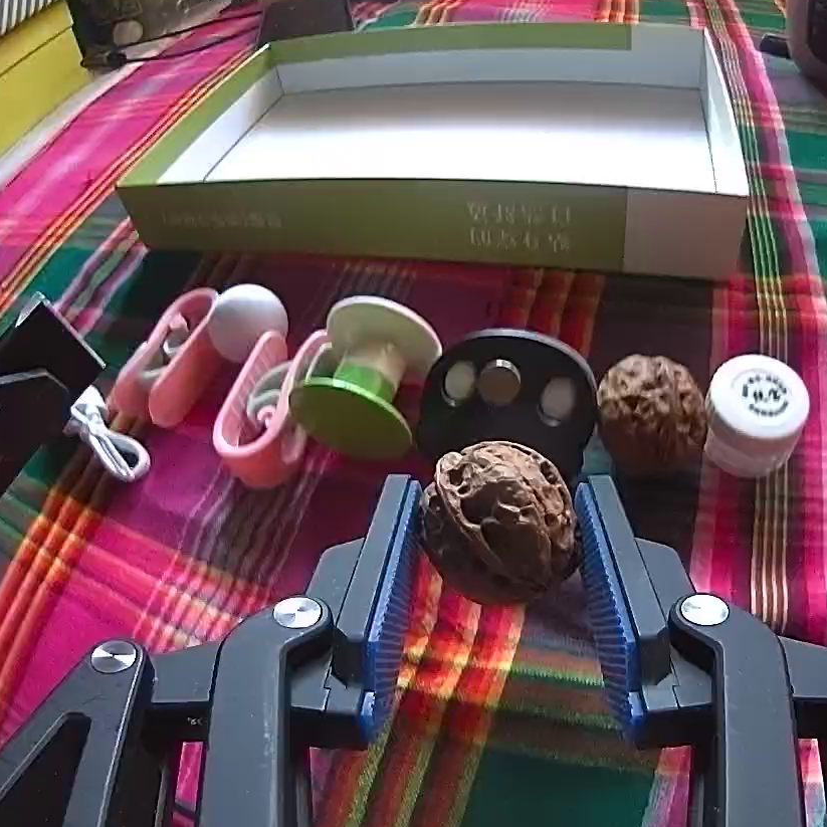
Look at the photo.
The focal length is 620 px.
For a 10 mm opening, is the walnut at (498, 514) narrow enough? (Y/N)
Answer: N
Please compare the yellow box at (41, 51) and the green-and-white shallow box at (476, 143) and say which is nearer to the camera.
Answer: the green-and-white shallow box
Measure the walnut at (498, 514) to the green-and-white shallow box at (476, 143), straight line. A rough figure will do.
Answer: 202 mm
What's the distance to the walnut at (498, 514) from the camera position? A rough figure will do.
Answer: 102 mm
